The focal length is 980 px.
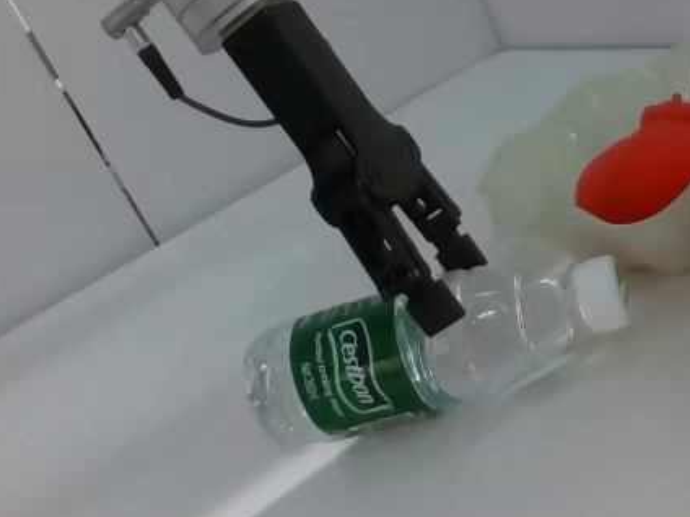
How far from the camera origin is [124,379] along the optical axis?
0.672 meters

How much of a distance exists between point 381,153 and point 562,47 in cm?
57.6

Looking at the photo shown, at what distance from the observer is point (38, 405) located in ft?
2.293

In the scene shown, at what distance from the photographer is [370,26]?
97.5 centimetres

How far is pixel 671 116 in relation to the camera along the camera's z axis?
482 mm

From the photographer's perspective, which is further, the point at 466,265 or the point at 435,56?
the point at 435,56

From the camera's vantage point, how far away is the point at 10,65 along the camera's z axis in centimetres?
87.2

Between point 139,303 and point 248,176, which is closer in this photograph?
point 139,303

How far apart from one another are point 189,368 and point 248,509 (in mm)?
193

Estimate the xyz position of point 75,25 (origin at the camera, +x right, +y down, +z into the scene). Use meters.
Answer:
(-0.231, -0.202, 0.884)

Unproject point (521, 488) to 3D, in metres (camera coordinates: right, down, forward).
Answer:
(0.069, 0.090, 0.379)

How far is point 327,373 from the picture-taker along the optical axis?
0.432 metres

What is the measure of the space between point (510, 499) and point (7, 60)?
0.657 m

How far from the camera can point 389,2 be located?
3.199 feet

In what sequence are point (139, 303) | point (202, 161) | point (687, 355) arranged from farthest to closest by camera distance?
point (202, 161) > point (139, 303) > point (687, 355)

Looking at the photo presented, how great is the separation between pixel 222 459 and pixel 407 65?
1.916ft

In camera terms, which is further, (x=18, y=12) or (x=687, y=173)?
(x=18, y=12)

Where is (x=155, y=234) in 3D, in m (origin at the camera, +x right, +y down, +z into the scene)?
(-0.179, -0.022, 0.953)

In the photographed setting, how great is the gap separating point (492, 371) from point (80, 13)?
60.4 cm

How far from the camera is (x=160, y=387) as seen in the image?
24.84 inches

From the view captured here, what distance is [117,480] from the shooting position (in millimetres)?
543

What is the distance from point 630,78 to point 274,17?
0.280 m

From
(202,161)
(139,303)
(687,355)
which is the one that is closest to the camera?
(687,355)
